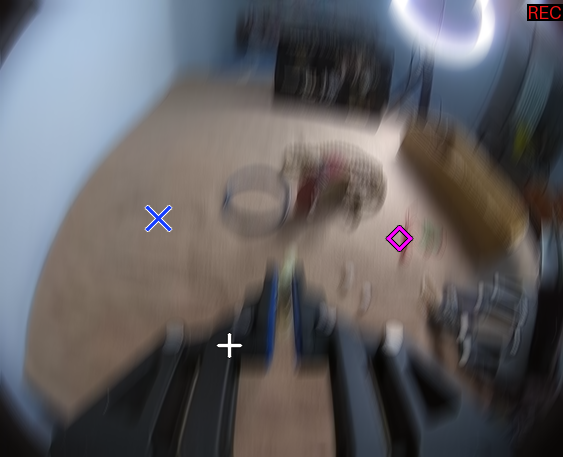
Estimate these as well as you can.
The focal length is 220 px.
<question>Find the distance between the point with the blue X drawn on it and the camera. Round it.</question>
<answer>Approximately 21 cm</answer>
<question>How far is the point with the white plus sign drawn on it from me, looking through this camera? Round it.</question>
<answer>Approximately 6 cm</answer>
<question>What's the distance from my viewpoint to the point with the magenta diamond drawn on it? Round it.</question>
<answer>Approximately 22 cm</answer>
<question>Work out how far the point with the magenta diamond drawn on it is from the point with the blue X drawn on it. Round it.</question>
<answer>Approximately 27 cm</answer>
